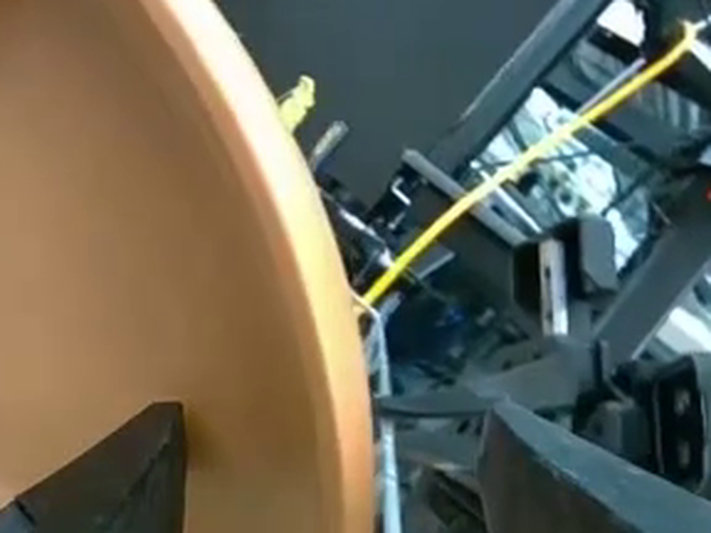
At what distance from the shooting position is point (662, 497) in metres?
0.077

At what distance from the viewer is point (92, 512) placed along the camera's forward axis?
67mm

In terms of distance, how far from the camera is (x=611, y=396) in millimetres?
342

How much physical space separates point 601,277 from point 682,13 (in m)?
0.927

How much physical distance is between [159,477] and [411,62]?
11.952 feet

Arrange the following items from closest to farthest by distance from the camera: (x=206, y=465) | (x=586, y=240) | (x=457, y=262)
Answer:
(x=206, y=465)
(x=586, y=240)
(x=457, y=262)

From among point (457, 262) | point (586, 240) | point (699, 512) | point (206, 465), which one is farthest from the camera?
point (457, 262)

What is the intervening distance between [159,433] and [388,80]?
3626 mm

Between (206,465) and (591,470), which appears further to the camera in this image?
(206,465)

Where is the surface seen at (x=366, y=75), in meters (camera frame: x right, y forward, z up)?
(0.035, 3.633, 0.851)

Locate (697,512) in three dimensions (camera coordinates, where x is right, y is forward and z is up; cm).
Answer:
(3.0, 7.4, -2.2)

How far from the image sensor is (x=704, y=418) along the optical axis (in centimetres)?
29.5

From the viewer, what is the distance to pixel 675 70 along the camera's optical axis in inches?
48.58

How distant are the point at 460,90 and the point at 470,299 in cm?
263.0

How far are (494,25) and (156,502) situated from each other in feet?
12.017

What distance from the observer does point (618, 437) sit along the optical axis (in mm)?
332

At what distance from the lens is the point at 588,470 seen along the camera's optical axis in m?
0.083

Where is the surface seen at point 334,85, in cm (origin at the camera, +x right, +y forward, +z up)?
(-10.8, 365.2, 81.6)

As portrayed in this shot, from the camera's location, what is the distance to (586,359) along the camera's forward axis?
343 millimetres

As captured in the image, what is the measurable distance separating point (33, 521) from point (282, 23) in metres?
3.876

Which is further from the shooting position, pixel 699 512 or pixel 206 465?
pixel 206 465

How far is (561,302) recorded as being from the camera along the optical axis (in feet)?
1.189
